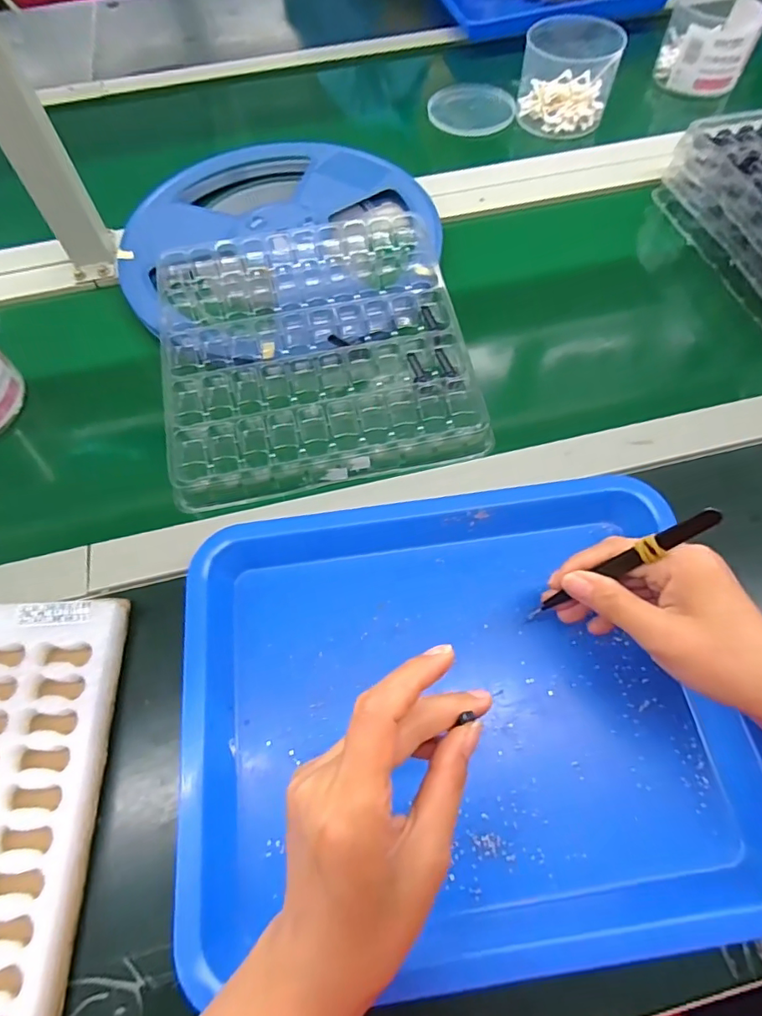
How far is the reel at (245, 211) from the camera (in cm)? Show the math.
Edges: (118, 276), (425, 190)
True size parallel to the image plane ~ 32.1 cm
Apparent size = sqrt((425 - 118)**2 + (276 - 190)**2) = 319 px
Focal length ~ 530 px
Depth = focal length * true size / apparent size = 530 * 32.1 / 319 = 53.3 cm
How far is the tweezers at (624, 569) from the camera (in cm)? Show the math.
Edges: (530, 618), (717, 509)
True size parallel to the image plane ~ 12.6 cm
Apparent size = sqrt((717 - 530)**2 + (618 - 509)**2) = 216 px
Depth = focal length * true size / apparent size = 530 * 12.6 / 216 = 30.9 cm
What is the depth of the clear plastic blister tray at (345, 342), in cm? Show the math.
Edges: (163, 390), (460, 325)
True size parallel to the image plane ~ 26.6 cm
Apparent size = sqrt((460 - 163)**2 + (390 - 325)**2) = 304 px
Depth = focal length * true size / apparent size = 530 * 26.6 / 304 = 46.4 cm
